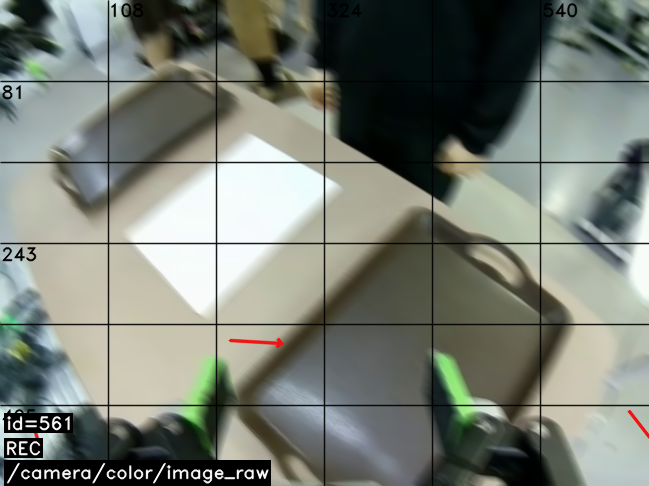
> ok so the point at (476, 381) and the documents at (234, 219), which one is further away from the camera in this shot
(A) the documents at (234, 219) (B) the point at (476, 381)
A
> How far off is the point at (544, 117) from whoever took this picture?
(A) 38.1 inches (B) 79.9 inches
B
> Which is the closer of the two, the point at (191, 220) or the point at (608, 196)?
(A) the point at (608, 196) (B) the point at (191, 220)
B
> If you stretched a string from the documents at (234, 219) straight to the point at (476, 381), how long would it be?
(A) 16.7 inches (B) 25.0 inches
A
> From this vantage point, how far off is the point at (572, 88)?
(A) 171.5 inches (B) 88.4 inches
B
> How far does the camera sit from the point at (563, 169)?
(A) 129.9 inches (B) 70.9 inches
B
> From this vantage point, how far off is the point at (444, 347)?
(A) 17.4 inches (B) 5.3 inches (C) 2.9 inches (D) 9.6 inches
A
